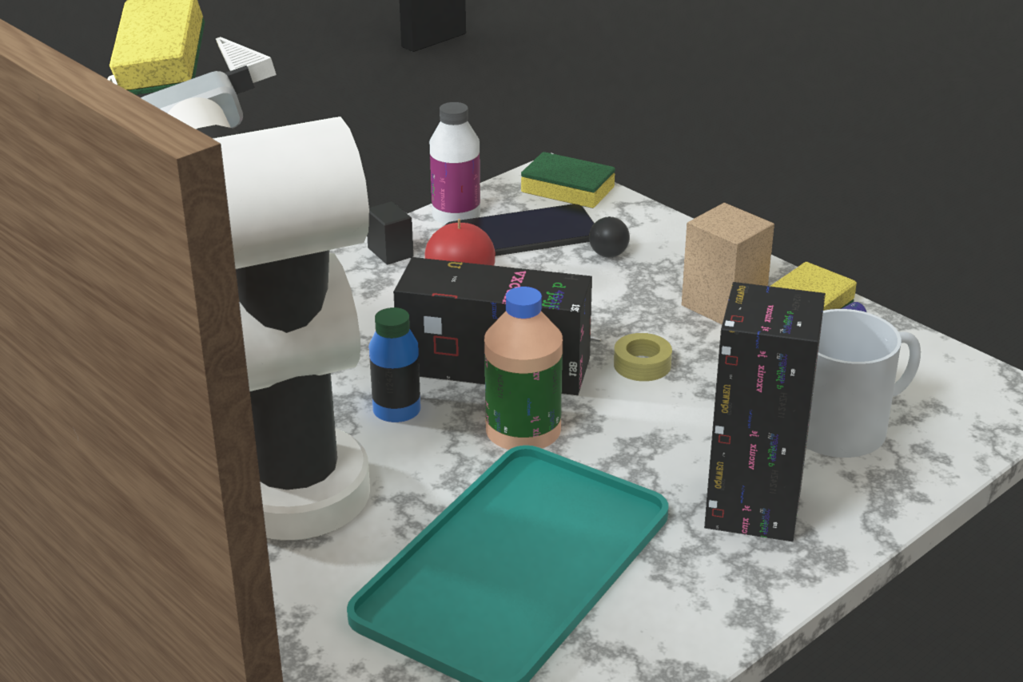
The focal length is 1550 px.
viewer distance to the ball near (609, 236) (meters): 1.60
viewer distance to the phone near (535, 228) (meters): 1.67
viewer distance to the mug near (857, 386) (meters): 1.30
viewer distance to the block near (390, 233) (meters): 1.60
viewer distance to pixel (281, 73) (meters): 4.18
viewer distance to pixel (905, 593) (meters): 2.45
